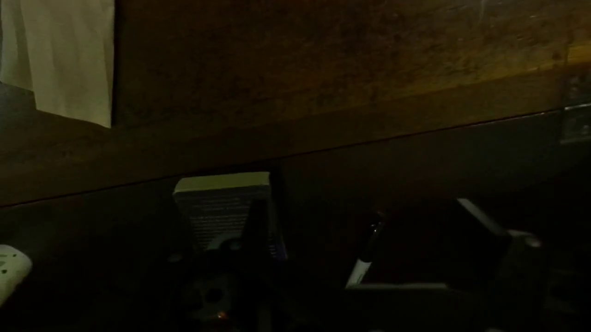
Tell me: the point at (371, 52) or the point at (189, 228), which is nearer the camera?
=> point at (371, 52)
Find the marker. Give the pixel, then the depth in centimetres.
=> (361, 268), 40.9 centimeters
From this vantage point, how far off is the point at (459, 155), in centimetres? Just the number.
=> 33.4
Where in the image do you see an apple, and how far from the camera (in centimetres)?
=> not in frame
